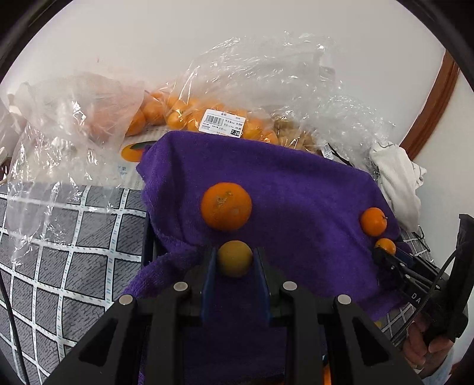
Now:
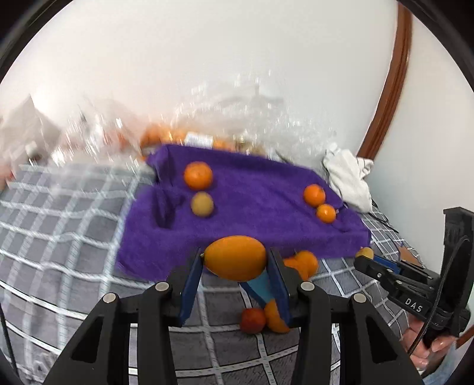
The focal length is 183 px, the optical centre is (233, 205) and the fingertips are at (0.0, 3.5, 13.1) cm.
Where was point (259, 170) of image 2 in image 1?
[308, 174]
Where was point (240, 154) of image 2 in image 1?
[287, 151]
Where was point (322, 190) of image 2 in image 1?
[383, 218]
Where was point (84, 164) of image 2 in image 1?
[50, 183]
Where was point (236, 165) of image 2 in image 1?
[280, 166]
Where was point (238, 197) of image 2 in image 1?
[286, 236]
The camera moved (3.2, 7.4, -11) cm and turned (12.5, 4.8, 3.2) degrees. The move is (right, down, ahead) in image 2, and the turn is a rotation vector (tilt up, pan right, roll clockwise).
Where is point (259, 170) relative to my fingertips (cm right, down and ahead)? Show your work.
Match in image 1: (308, 174)
Lens distortion: small
Without the rotation = (308, 174) rotated by (-12.5, -4.8, -3.2) degrees = (289, 211)
Disparity in y = 211 - 170 = 41 px
Pixels from centre = 211 - 205 = 6 px
Depth = (focal length · move down - pixels from centre · move ahead) / disparity = (183 · 7.4 - 6 · (-11)) / 41 = (1354.2 - (-66)) / 41 = 1420.2 / 41 = 34.6 cm
Right of the camera = (x - centre x) · depth / focal length = (259 - 233) · 34.6 / 183 = 4.9 cm
Down from the camera = (y - centre y) · depth / focal length = (170 - 205) · 34.6 / 183 = -6.6 cm
From the fingertips = (right, down, depth) - fingertips = (4.9, -6.6, 34.6) - (0.0, 3.5, 13.1) = (4.9, -10.1, 21.5) cm
Is that point where the fingertips would close? no
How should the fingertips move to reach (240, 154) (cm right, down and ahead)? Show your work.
Match in image 1: (287, 151)
Lens distortion: small
Without the rotation = (287, 151) rotated by (-12.5, -4.8, -3.2) degrees = (267, 191)
Disparity in y = 191 - 154 = 37 px
Pixels from centre = 191 - 205 = -14 px
Depth = (focal length · move down - pixels from centre · move ahead) / disparity = (183 · 7.4 - (-14) · (-11)) / 37 = (1354.2 - 154) / 37 = 1200.2 / 37 = 32.4 cm
Right of the camera ≈ 1.3 cm
Down from the camera ≈ -9.2 cm
From the fingertips = (right, down, depth) - fingertips = (1.3, -9.2, 32.4) - (0.0, 3.5, 13.1) = (1.3, -12.7, 19.3) cm
Is that point where the fingertips would close? no
